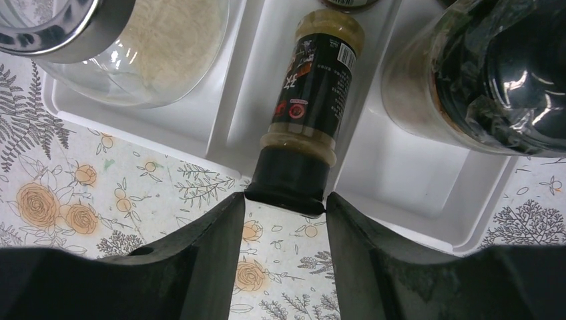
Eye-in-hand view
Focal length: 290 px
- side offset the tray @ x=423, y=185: right 9 cm
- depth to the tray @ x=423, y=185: 20 cm
